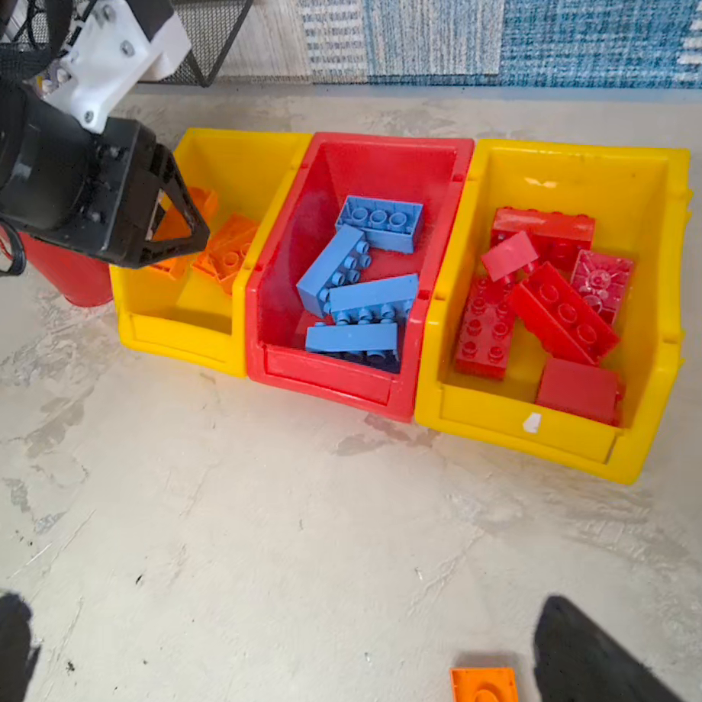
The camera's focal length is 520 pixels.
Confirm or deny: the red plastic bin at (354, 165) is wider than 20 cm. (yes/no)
no
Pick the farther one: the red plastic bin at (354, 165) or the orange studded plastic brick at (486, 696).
red plastic bin
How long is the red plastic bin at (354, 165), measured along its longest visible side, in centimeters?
18.2
